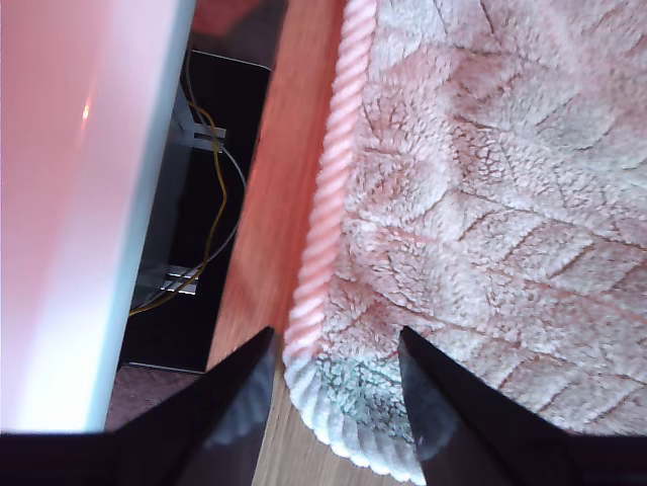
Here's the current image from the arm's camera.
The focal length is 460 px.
Can you tell me which is farther away, the spot at column 604, row 134 or the spot at column 140, row 427?
The spot at column 604, row 134
Judging by depth only, is the spot at column 157, row 408 nearer to the viewer than the spot at column 581, row 459?
No
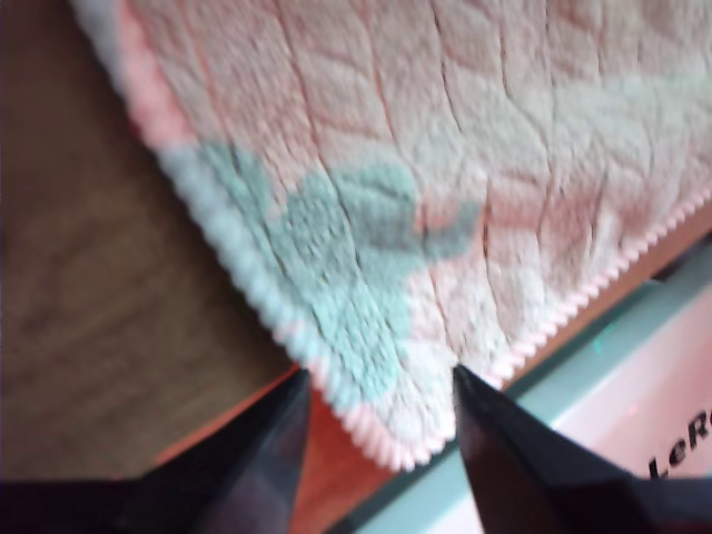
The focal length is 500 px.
Can you tell me which is farther away, the spot at column 554, row 504 or the spot at column 233, row 31?
The spot at column 233, row 31
Judging by depth only, is the spot at column 372, row 60 nearer to the viewer than the spot at column 457, row 205?
Yes
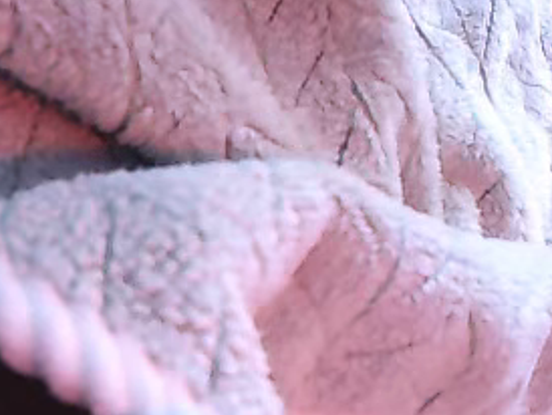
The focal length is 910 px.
Can you tell me which is farther away, the spot at column 341, row 121 or the spot at column 546, row 95?
The spot at column 546, row 95
Judging by depth only, is the spot at column 67, row 11 nearer to the viewer than the spot at column 520, row 274?
Yes
